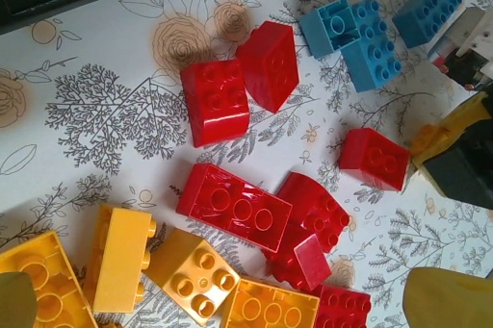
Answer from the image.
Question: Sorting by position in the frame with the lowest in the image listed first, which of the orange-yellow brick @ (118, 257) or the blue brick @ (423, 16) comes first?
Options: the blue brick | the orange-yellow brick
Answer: the orange-yellow brick

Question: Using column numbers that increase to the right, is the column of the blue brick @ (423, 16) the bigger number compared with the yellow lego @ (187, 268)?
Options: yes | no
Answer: yes

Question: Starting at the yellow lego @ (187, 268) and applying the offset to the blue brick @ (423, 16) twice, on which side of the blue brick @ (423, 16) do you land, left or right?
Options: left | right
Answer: right

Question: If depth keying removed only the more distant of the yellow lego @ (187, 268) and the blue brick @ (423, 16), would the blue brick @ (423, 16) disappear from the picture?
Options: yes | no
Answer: yes

